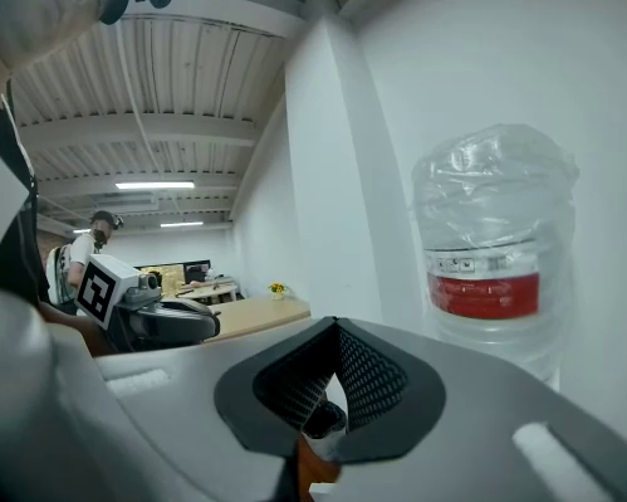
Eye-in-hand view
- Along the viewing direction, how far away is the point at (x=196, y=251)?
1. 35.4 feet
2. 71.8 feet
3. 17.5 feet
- 3
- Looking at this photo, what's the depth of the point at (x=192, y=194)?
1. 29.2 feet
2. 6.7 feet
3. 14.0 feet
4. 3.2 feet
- 3
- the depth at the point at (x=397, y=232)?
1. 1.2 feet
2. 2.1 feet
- 2
